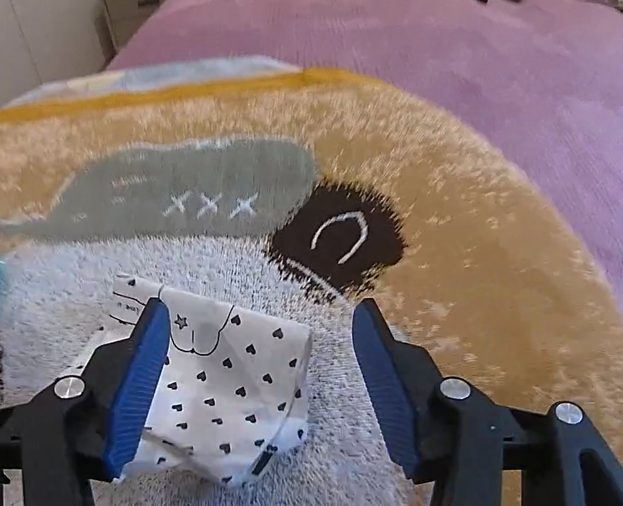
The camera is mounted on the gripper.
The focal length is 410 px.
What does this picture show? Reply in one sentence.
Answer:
A two-fingered gripper is reaching toward a limp white item printed with small hearts, which lies on a fuzzy patterned textile.
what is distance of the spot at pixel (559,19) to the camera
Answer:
89.5 cm
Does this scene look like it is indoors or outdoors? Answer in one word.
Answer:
Indoors
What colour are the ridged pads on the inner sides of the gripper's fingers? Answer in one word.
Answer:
Blue
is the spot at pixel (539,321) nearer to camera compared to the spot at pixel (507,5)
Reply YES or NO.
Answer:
YES
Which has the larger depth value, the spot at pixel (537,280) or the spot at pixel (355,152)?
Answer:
the spot at pixel (355,152)
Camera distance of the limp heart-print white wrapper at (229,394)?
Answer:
12.8 cm
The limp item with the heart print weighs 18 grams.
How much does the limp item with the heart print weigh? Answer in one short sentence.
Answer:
It weighs 18 grams.
